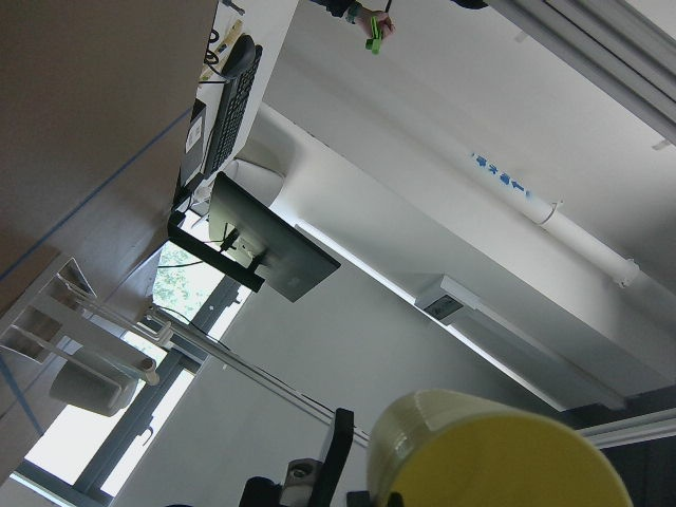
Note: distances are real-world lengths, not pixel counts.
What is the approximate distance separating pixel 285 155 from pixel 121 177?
192.2cm

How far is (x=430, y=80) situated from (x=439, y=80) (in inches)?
2.06

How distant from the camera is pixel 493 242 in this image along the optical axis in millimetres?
2502

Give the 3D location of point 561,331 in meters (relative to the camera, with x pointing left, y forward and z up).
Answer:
(-1.204, 2.652, -0.404)

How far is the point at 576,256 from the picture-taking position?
2.67m

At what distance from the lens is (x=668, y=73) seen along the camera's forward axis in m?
0.43

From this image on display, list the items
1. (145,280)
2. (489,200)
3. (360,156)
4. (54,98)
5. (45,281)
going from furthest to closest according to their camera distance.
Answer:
(489,200) → (360,156) → (145,280) → (45,281) → (54,98)

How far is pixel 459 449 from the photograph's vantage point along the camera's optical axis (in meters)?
0.24

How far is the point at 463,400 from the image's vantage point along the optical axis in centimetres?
23.6

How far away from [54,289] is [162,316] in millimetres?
702

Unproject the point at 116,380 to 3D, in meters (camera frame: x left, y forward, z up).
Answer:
(0.289, 0.639, -0.162)

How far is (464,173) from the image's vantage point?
101.61 inches

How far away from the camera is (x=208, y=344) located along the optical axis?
1327 millimetres

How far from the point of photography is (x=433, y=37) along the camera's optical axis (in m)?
2.48

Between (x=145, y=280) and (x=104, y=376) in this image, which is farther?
(x=145, y=280)

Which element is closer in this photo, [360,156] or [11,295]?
[11,295]

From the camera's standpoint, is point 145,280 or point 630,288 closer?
point 145,280

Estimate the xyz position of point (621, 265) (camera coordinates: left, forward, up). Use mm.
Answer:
(-1502, 2601, -50)

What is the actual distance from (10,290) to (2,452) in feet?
1.79

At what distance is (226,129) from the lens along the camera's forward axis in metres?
1.33

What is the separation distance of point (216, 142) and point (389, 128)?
1.39 m

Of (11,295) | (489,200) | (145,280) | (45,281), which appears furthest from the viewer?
(489,200)

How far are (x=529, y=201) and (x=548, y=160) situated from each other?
348mm
